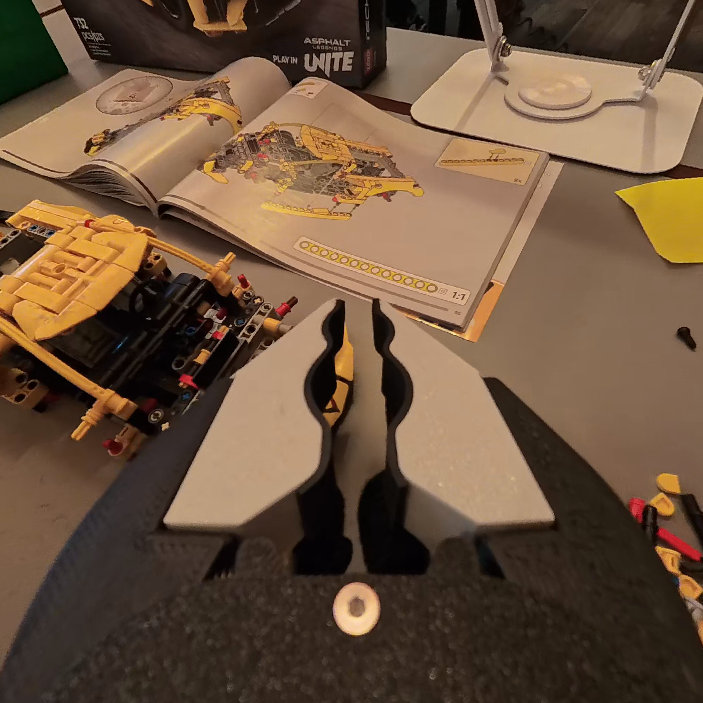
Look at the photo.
Let me know the depth of the paper instruction booklet @ [351, 202]. In cm, please. Digits only.
29.3

What margin of depth does the spot at pixel [392, 184] have over the bright metal screw @ [356, 607]? In cm, please. Digits only.
24.9

The spot at pixel [412, 168] — depth? In cm, please. Digits only.
31.1

Tell me if the spot at pixel [41, 371] is nearer to the camera than 10 centimetres.
no

How far is the spot at pixel [37, 122] to the bright metal screw @ [356, 607]? In cm, please. Digits only.
58.0

